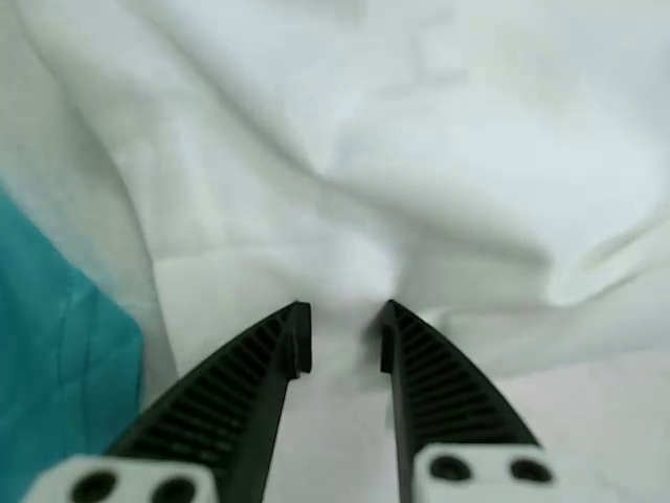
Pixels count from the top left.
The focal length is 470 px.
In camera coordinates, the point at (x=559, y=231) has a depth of 0.119m.
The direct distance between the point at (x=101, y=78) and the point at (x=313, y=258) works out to 0.075m.
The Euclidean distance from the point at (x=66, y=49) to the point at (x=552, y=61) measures 0.120m.
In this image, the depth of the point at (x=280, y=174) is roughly 0.141m.
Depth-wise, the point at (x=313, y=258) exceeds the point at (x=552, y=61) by 0.029m.
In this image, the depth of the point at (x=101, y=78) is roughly 0.124m.
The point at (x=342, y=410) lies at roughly 0.133m from the camera.
